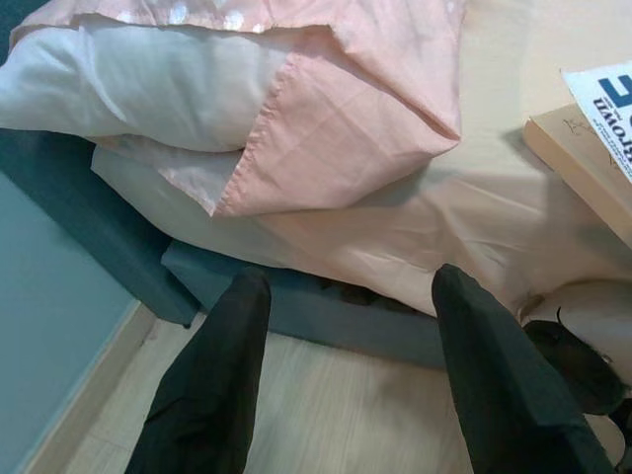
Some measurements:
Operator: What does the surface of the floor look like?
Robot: It is pale with a wood-like grain.
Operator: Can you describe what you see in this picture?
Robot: Two dark gripper fingers point toward the edge of a bed with a pale peach sheet, where a white pillow in a pink cover lies beside a teal frame, with a tan box-like or book-like item to the right.
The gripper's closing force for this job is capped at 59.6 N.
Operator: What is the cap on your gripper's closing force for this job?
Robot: 59.6 N
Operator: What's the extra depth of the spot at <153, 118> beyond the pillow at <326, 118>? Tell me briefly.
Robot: Looks like 64 millimetres.
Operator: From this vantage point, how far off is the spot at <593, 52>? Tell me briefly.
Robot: 329 millimetres.
